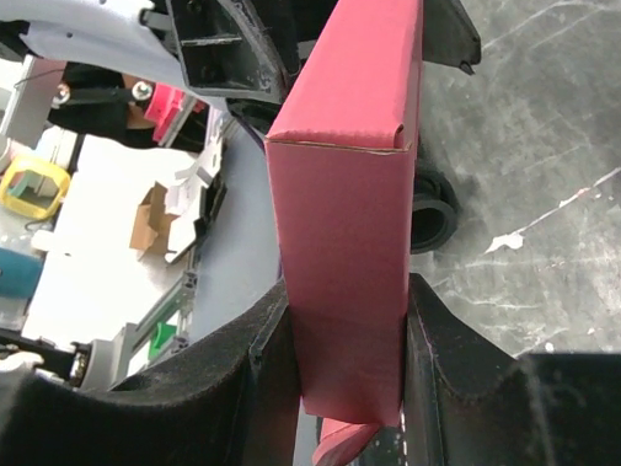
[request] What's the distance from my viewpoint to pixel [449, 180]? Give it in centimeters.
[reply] about 43.4 cm
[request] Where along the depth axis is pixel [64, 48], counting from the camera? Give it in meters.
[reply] about 0.510 m
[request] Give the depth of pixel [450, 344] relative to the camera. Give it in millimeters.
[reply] about 87 mm
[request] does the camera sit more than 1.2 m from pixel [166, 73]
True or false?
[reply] false
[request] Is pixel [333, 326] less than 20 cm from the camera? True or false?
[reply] true
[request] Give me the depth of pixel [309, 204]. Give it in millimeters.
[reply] about 97 mm
